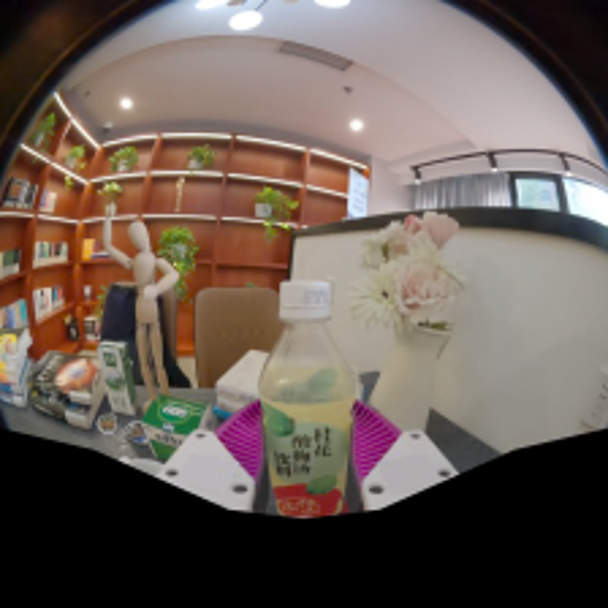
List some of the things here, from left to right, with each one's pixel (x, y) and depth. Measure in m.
1. green and white carton: [112, 356], 0.278 m
2. wooden mannequin figure: [147, 321], 0.290 m
3. green and white carton: [169, 419], 0.239 m
4. green potted plant: [177, 245], 1.851 m
5. green potted plant: [202, 156], 1.767 m
6. brown chair: [229, 321], 0.935 m
7. white tissue box: [237, 389], 0.343 m
8. green potted plant: [272, 207], 2.069 m
9. white flower vase: [403, 392], 0.321 m

